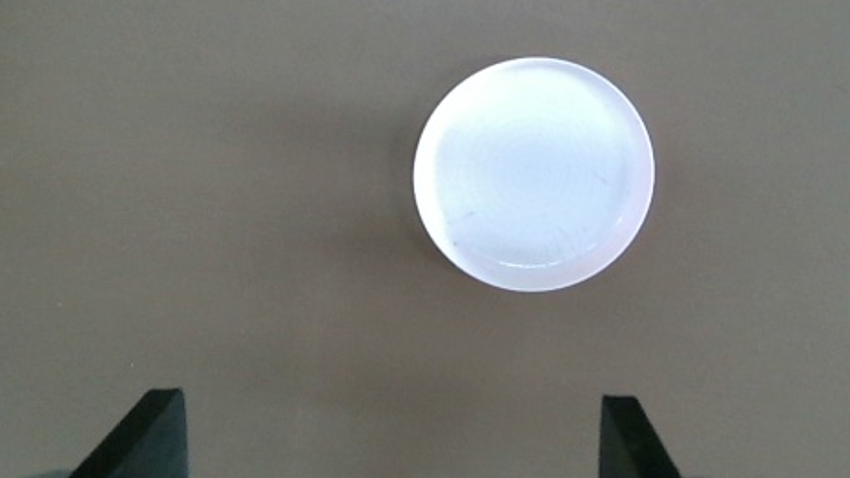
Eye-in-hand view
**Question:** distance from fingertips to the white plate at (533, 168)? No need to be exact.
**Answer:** About 40 cm straight-line.

